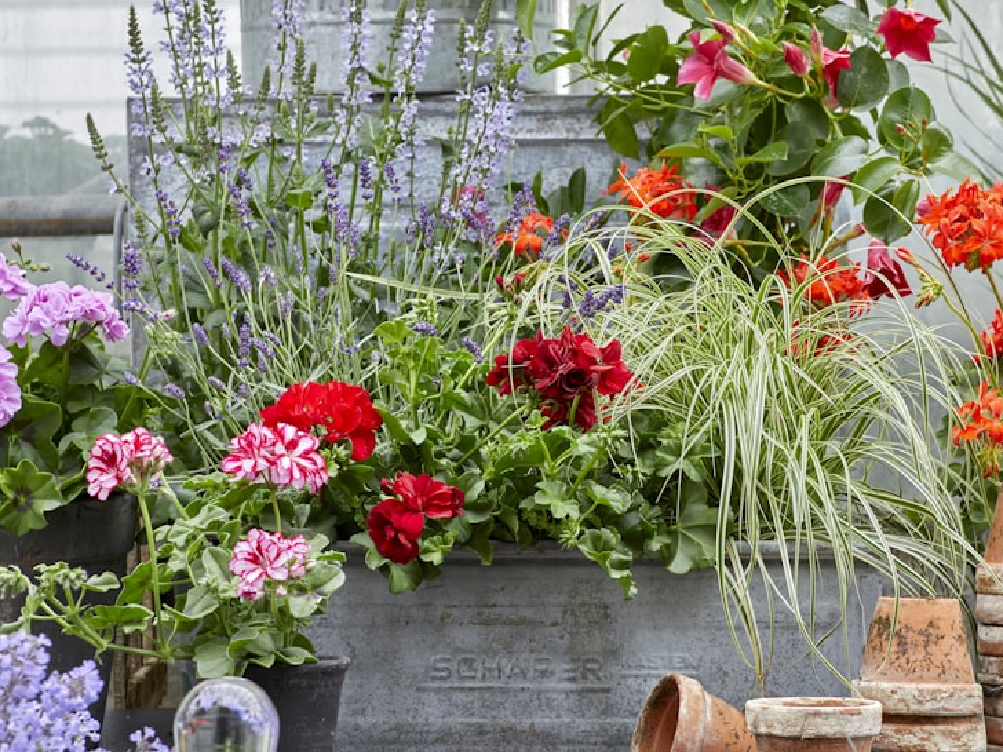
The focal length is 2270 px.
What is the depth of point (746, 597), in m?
2.130
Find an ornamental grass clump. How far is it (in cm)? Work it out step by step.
Position in the image: (768, 419)
Endpoints: (594, 221), (916, 592)
Span in the image = sqrt((916 - 594)**2 + (592 - 221)**2) = 491 px
Real span ~ 49.6 cm
Depth = focal length * real span / span in the image = 2270 * 49.6 / 491 = 229.3 cm
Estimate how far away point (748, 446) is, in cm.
218.3
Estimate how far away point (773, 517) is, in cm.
220.5
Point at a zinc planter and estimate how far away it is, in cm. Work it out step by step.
Position in the image: (538, 665)
Endpoints: (347, 686), (864, 632)
Span in the image = sqrt((864 - 347)**2 + (686 - 632)**2) = 520 px
Real span ~ 49.6 cm
Depth = focal length * real span / span in the image = 2270 * 49.6 / 520 = 216.5 cm
